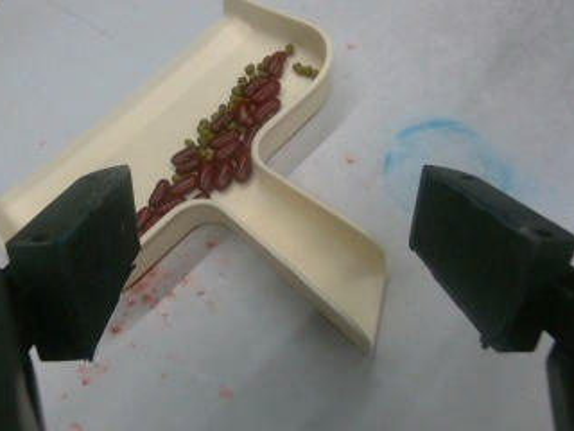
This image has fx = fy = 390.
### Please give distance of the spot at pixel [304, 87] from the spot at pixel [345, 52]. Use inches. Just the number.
1.2

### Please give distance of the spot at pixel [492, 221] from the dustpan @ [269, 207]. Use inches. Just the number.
3.8

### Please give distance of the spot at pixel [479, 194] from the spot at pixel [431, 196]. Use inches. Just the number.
0.5

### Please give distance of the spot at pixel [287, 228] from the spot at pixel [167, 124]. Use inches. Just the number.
3.7

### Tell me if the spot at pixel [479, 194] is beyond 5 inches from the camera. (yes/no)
no

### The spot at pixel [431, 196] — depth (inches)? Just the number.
3.9

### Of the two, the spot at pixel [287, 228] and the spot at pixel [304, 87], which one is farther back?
spot at pixel [304, 87]

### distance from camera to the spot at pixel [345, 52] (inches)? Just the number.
8.0

